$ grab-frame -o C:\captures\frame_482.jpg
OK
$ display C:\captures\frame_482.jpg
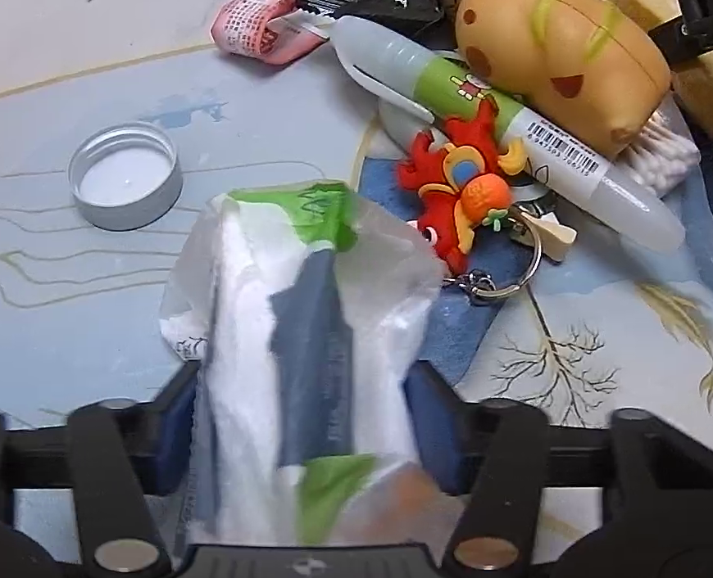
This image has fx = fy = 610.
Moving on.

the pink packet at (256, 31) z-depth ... 9 inches
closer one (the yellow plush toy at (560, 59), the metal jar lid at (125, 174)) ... the yellow plush toy
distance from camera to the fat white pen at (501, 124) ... 7 inches
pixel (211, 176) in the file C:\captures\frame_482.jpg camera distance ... 8 inches
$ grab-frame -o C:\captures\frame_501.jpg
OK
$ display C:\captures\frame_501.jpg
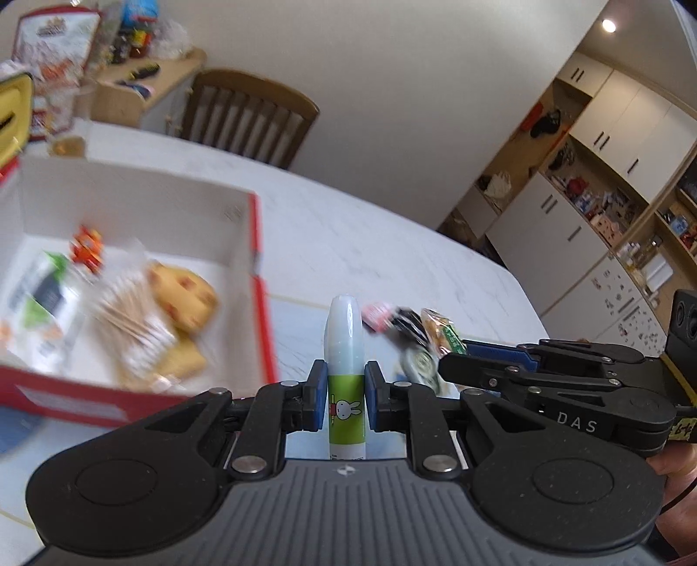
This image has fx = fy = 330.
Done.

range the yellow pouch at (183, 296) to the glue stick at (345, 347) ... 6 inches
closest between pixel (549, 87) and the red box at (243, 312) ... the red box at (243, 312)
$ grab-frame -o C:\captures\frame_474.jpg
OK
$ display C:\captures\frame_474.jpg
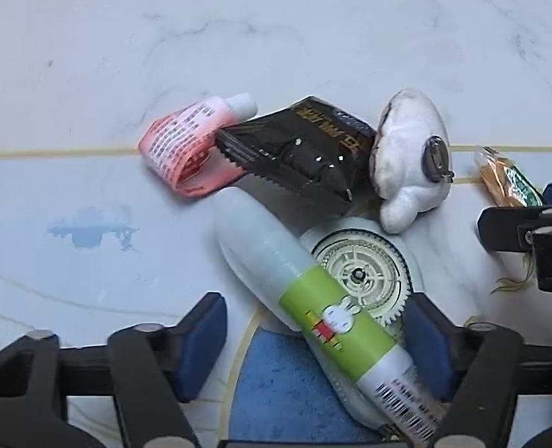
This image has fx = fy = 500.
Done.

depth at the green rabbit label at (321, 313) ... 6 inches
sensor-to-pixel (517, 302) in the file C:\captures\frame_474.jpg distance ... 8 inches
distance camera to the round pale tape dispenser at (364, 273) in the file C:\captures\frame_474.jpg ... 7 inches
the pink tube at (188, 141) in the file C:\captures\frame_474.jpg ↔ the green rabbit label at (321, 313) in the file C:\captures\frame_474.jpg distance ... 3 inches
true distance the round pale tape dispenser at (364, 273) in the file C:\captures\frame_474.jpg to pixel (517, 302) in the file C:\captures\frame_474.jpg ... 3 inches
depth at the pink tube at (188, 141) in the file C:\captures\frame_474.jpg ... 7 inches
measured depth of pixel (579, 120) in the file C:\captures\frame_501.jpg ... 73 inches
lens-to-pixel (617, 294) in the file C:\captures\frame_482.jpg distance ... 8 inches
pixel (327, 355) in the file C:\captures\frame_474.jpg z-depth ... 6 inches
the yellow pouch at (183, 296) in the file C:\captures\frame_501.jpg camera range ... 9 inches
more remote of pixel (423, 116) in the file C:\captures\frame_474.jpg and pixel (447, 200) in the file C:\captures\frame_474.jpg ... pixel (447, 200) in the file C:\captures\frame_474.jpg
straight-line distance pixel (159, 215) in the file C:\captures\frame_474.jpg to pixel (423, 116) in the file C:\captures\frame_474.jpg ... 4 inches
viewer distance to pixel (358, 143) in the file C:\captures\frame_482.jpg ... 9 inches
